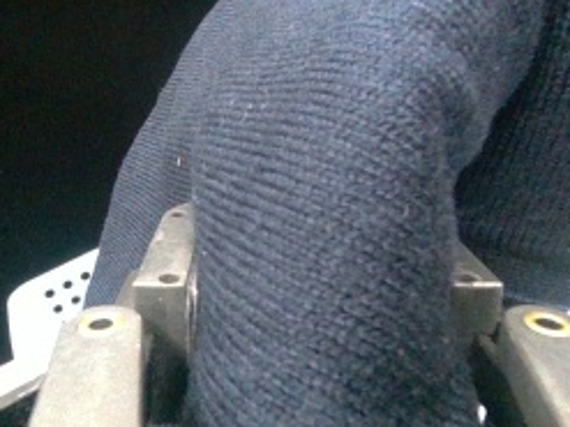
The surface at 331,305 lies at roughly 6.3 cm from the camera.
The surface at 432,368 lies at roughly 6.5 cm from the camera.
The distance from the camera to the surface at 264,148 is 7.5 cm.
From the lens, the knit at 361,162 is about 6.6 cm away.
